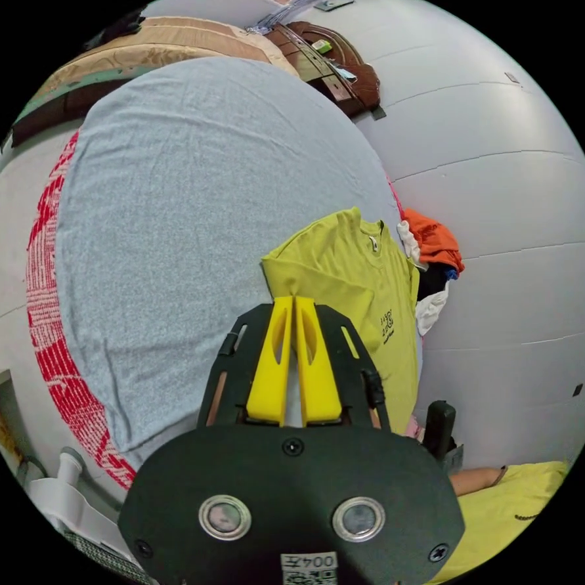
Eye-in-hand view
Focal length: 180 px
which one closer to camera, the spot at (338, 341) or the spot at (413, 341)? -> the spot at (338, 341)
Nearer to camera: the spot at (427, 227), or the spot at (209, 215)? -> the spot at (209, 215)
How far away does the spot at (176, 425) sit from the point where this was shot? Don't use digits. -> ninety-seven millimetres
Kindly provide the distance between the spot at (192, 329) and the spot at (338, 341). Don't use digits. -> one hundred two millimetres
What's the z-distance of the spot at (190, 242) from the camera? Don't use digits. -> one hundred twenty-nine millimetres
